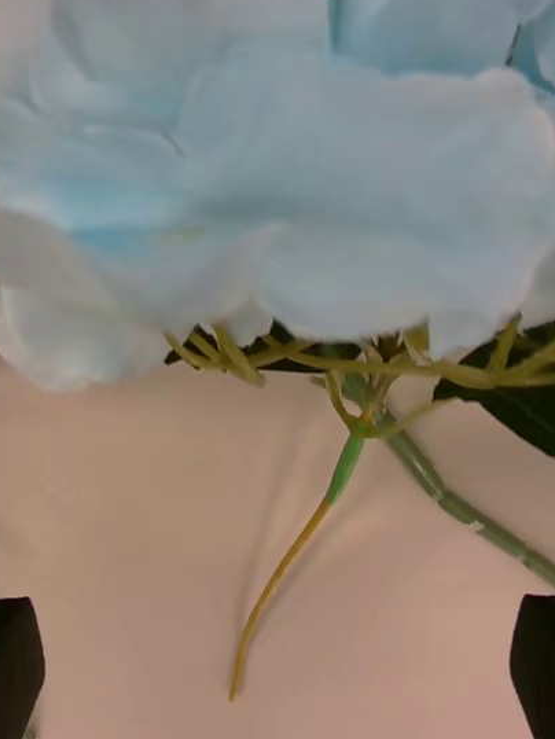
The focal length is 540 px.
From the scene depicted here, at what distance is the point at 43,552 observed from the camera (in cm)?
21.9

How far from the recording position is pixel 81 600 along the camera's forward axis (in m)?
0.23

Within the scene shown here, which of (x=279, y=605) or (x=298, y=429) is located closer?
(x=298, y=429)

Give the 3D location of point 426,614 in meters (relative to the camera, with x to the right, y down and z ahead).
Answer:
(0.051, 0.084, 0.189)

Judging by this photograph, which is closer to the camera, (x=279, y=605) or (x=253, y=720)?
(x=279, y=605)

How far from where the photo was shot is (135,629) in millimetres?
232

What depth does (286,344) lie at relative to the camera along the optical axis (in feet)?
0.31

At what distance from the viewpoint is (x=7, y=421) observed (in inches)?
7.31

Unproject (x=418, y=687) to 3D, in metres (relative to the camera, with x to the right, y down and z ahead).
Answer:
(0.053, 0.121, 0.210)

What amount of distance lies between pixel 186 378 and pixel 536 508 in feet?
0.35

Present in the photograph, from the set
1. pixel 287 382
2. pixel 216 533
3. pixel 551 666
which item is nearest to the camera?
pixel 551 666

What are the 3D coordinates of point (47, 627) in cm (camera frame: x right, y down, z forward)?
(-10.5, 11.7, 24.6)

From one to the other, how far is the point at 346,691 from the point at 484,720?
5.2 centimetres

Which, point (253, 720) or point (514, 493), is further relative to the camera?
point (253, 720)

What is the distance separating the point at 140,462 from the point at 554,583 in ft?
0.44

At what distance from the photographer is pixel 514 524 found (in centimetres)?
16.2

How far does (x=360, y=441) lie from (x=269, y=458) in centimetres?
4.4

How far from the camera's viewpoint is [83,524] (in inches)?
8.05

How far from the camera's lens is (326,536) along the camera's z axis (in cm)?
18.0

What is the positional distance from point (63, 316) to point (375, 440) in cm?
9.8

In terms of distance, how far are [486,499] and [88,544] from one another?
0.480 feet

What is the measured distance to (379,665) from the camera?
20.8 centimetres

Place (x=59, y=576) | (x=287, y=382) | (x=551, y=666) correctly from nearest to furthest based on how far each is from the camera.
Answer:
(x=551, y=666) → (x=287, y=382) → (x=59, y=576)
